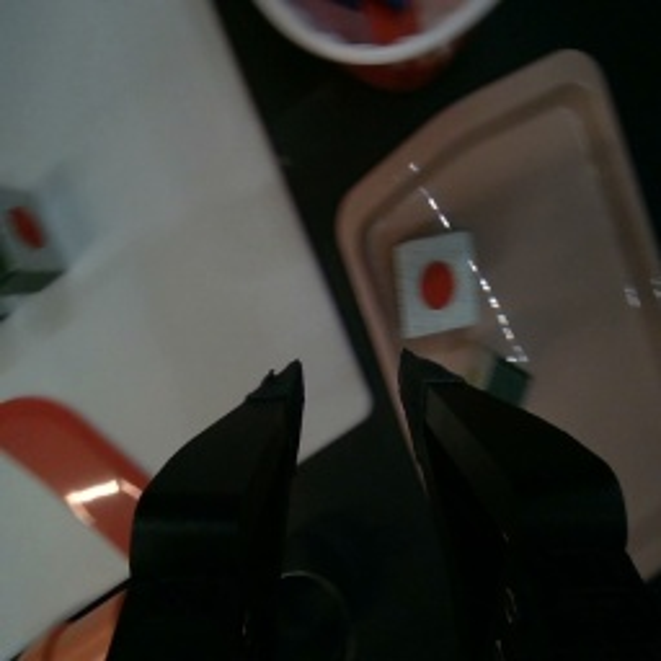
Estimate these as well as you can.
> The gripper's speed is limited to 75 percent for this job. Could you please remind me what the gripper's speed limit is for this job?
The gripper's speed limit for this job is 75 percent.
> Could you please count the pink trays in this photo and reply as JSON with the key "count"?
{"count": 1}
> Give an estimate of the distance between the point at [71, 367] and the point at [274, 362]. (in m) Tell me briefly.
I'd say 0.118 meters.
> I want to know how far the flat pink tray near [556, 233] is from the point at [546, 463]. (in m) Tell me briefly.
~0.177 meters
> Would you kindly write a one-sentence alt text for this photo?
A dim, slightly blurry view past two black gripper fingers shows small items on and around a dark surface.
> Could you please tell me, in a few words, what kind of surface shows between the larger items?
A dark, nearly black surface
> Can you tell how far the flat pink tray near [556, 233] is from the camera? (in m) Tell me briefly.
Approximately 0.220 meters.
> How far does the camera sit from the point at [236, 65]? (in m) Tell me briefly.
Close to 0.214 meters.
